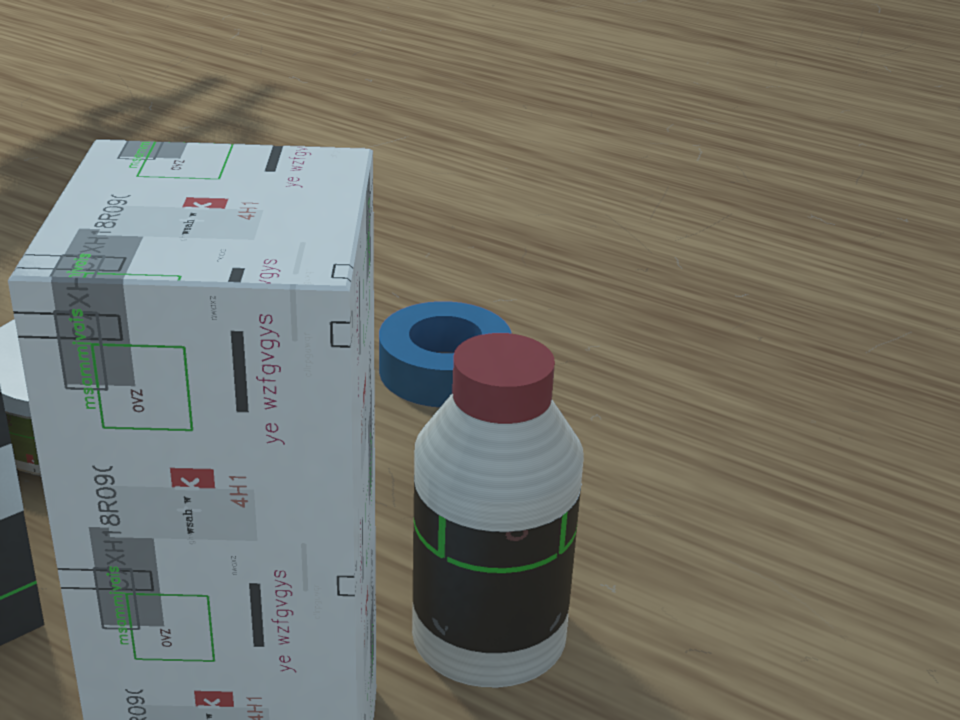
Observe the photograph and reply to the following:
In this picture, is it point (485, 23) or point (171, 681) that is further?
point (485, 23)

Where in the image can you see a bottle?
[495,517]

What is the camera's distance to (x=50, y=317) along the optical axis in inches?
10.58

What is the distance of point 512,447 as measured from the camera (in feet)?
1.270

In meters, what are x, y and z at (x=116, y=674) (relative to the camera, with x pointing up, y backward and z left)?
(-0.076, -0.322, 0.088)

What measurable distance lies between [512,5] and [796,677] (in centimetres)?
72.3

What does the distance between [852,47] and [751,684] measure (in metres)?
0.676

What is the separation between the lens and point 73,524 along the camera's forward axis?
0.297 m

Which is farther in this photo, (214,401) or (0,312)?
(0,312)

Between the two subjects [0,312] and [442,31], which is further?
[442,31]

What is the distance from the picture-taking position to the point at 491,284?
0.655 m

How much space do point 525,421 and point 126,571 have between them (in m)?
0.129

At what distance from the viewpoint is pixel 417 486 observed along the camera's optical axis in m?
0.406

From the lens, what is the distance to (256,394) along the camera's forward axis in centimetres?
27.9

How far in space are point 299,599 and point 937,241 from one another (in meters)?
0.512

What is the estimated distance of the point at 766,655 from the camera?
444 millimetres

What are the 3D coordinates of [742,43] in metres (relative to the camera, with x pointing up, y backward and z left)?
(0.235, -0.985, -0.195)

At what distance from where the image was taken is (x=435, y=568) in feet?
1.345
